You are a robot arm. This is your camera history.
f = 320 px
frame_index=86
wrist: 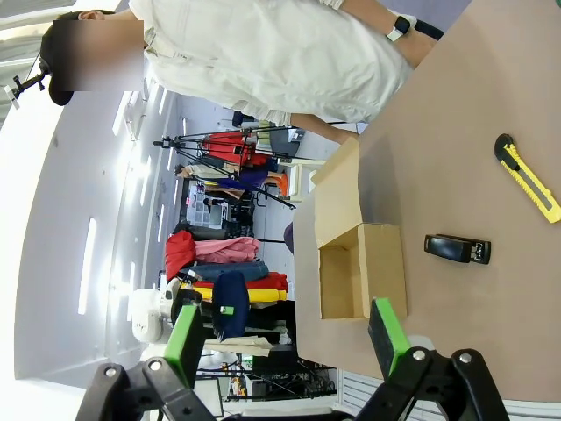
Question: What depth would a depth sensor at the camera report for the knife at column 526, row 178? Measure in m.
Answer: around 0.3m

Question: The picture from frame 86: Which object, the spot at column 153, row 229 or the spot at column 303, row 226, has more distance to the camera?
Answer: the spot at column 153, row 229

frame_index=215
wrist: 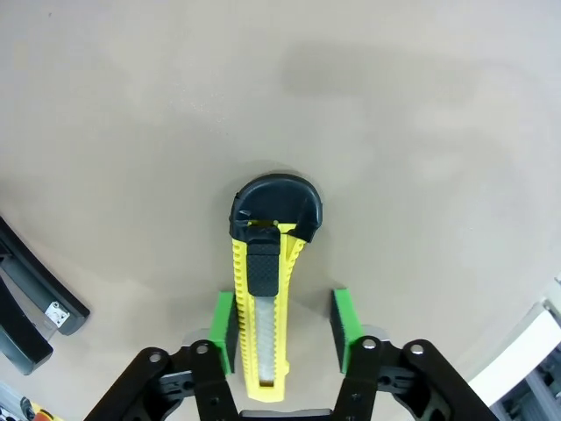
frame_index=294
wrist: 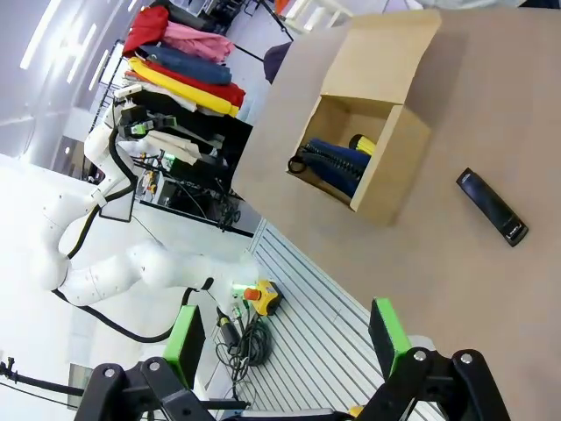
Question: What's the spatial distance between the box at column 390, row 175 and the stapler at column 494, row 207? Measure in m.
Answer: around 0.2m

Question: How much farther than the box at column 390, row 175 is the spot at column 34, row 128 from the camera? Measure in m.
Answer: around 2.7m

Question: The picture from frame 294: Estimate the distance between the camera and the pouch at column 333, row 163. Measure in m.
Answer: around 0.5m

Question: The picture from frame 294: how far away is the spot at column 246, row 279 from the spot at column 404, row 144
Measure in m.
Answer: around 0.7m

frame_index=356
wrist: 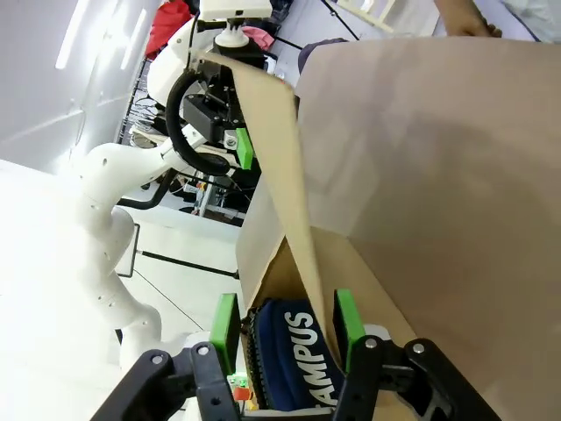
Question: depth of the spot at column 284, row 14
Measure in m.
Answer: around 5.0m

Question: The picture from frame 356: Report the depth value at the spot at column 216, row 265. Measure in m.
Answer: around 2.0m

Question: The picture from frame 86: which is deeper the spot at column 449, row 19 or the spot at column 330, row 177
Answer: the spot at column 449, row 19

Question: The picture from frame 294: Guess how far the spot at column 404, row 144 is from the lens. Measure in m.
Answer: around 0.5m

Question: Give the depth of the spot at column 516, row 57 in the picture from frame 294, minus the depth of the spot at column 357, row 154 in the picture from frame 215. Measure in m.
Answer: 0.2m

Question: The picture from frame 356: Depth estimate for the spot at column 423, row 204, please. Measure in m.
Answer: around 0.3m

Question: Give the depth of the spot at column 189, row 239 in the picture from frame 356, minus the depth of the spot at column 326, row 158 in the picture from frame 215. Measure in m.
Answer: 1.8m

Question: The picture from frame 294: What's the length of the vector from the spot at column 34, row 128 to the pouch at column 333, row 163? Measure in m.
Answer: around 4.3m

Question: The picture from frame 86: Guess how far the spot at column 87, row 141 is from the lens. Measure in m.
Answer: around 2.9m

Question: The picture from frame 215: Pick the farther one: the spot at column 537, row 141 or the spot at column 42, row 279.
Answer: the spot at column 42, row 279

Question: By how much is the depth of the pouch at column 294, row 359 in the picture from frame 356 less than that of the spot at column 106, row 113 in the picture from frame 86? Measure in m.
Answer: 3.0m

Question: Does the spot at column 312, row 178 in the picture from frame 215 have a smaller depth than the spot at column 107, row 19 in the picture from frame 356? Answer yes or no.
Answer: yes

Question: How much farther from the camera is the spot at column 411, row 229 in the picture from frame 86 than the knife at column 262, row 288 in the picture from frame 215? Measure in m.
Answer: 0.4m

